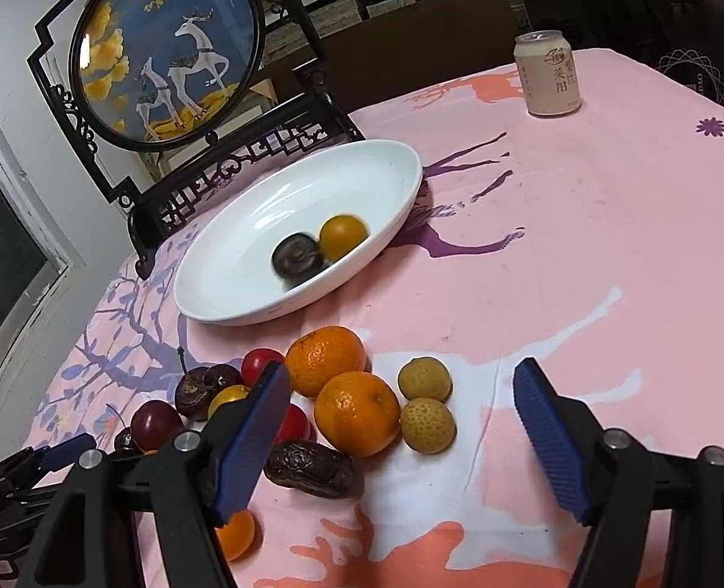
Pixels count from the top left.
Prompt: Point to a dark plum. Don't guess: give None if it isn't shown.
Response: (x=296, y=255)

Prompt: how far is point (x=532, y=147) from the framed deer screen near (x=166, y=46) in real life
Answer in a sentence. Don't guess: give None if it isn't shown.
Response: The distance is about 19.4 inches.

Prompt: Point to the date, then give the depth in inches. Don't guess: give None if it isn't shown.
Response: (x=311, y=468), 5.8 inches

Prompt: What's the distance from my viewpoint to point (x=130, y=365)? Tell me briefly.
Response: 13.5 inches or so.

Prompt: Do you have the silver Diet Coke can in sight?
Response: No

